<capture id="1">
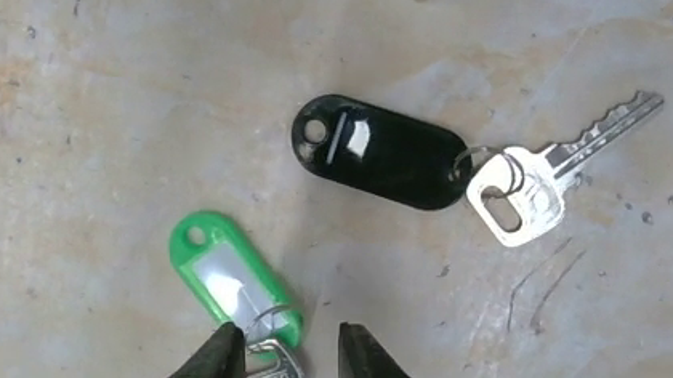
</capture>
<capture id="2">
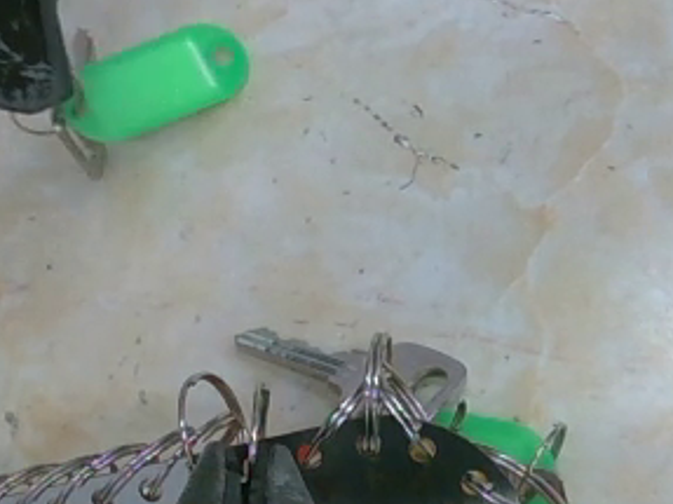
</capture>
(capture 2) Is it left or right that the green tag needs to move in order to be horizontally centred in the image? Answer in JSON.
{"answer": "right"}
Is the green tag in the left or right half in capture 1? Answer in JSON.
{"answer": "left"}
